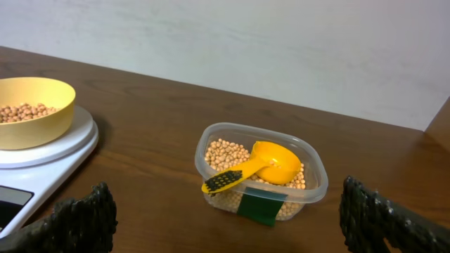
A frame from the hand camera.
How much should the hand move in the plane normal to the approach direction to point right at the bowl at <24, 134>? 21.7cm left, 4.0cm down.
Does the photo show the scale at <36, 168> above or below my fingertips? Above.
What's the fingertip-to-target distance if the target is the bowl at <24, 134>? About 26.5cm.
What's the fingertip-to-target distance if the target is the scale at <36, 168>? About 27.6cm.
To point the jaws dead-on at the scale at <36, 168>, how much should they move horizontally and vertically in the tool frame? 21.9cm left, 8.4cm down.
